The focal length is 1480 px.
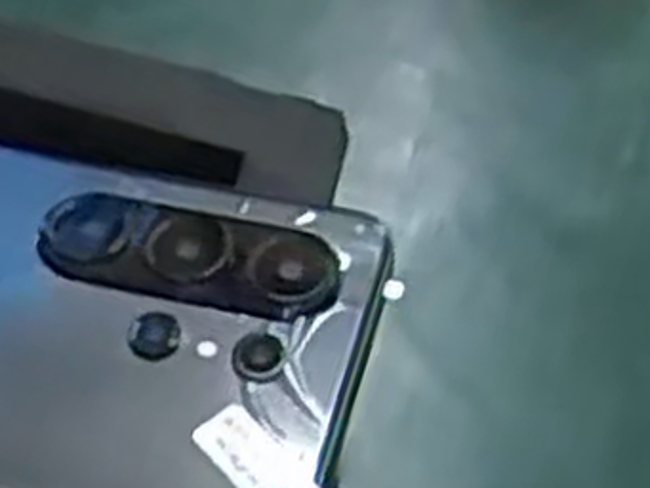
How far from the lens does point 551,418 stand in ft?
1.072

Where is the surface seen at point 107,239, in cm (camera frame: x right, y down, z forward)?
(-4.2, -0.1, 28.3)

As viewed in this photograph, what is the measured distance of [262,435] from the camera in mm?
257

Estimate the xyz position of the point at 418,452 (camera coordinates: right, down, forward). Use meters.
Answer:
(0.019, 0.044, 0.311)

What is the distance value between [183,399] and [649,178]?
0.167 m

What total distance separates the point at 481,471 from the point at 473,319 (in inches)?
1.56

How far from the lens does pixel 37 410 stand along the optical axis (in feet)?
0.862

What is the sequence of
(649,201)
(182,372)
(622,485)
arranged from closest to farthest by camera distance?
(182,372) → (622,485) → (649,201)

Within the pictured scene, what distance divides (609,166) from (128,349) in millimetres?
162

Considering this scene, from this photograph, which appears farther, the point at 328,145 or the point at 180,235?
the point at 328,145

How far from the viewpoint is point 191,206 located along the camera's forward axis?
11.46 inches

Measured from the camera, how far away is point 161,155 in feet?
1.004

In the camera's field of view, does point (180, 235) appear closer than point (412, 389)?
Yes

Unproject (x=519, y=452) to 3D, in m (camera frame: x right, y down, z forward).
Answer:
(0.041, 0.045, 0.319)

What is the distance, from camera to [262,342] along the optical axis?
26.8 centimetres

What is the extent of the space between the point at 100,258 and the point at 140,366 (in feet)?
0.084

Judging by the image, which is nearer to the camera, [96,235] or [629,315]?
[96,235]

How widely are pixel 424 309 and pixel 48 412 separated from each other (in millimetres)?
102

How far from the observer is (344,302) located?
273 mm

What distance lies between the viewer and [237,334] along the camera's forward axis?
0.269 metres

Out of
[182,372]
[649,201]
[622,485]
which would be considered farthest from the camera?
[649,201]

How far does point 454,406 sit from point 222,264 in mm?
72

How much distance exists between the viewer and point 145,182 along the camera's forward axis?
29.4cm
